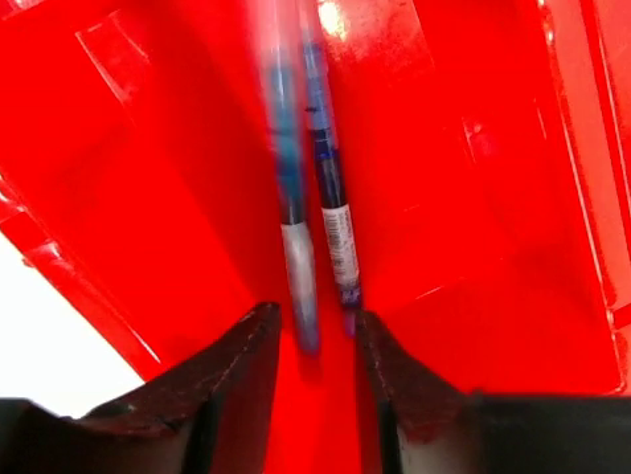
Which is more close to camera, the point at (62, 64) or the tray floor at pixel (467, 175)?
the point at (62, 64)
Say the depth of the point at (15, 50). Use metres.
0.123 metres
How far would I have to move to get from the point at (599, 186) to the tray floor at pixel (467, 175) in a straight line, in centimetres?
7.7 centimetres
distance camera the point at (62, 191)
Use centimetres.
11.6 centimetres
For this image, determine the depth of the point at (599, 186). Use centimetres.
11.5 centimetres
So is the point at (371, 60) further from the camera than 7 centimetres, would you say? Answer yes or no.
yes
